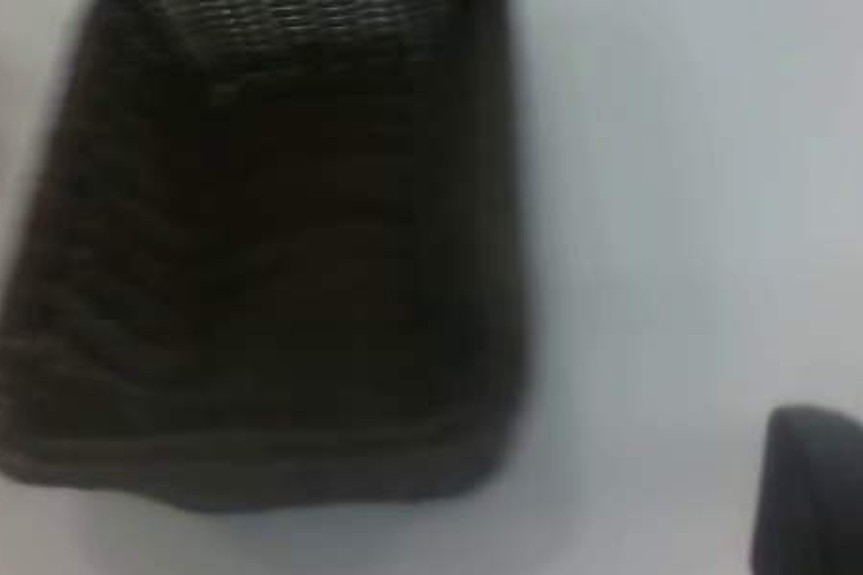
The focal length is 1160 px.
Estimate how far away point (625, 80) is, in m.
0.556
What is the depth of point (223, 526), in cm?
45.8
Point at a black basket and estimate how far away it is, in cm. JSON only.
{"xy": [263, 311], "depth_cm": 50.5}
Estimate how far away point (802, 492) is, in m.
0.115
